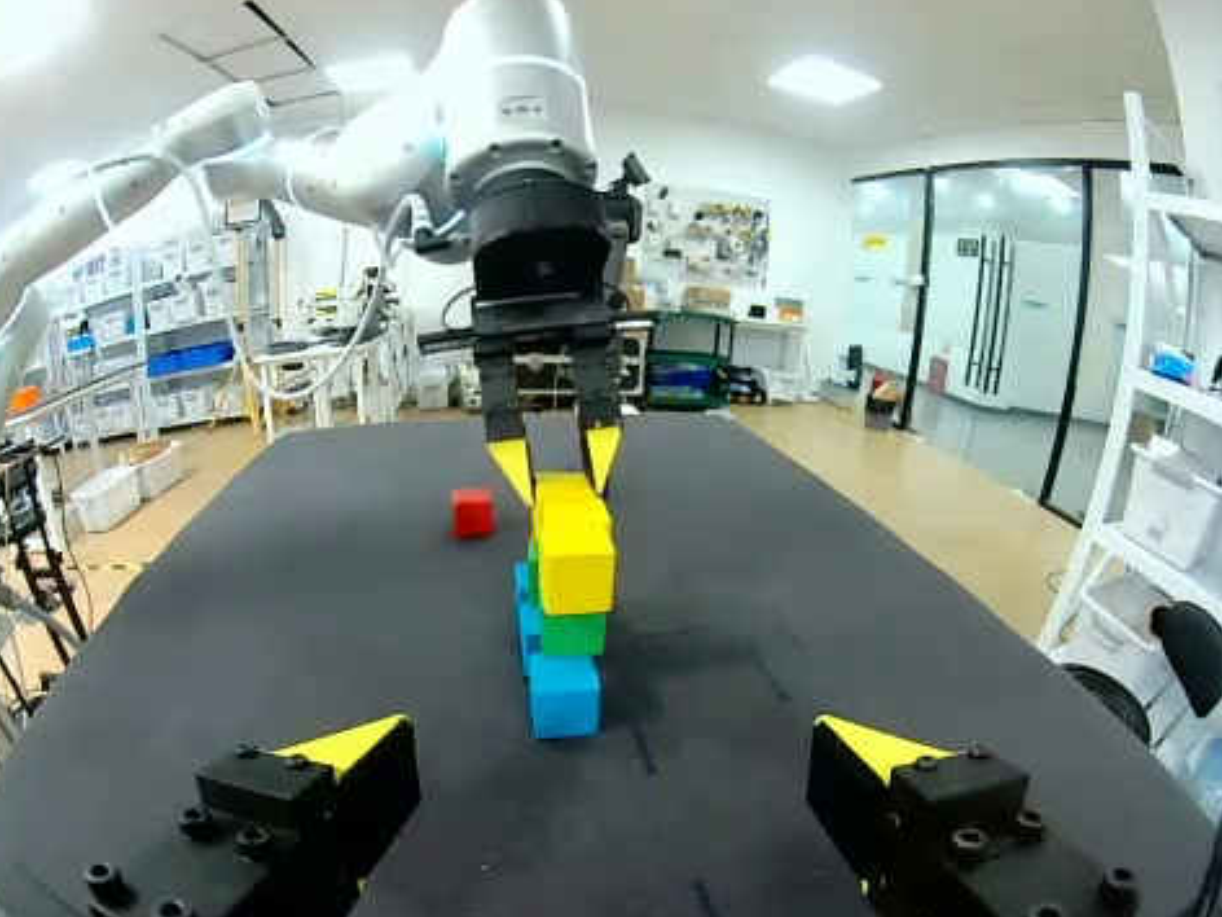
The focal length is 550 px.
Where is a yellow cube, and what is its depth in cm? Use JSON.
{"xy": [573, 540], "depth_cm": 23.6}
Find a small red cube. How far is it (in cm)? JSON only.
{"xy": [469, 501], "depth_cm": 42.1}
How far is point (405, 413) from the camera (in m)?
3.69
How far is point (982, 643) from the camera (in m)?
0.32
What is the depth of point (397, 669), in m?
0.28
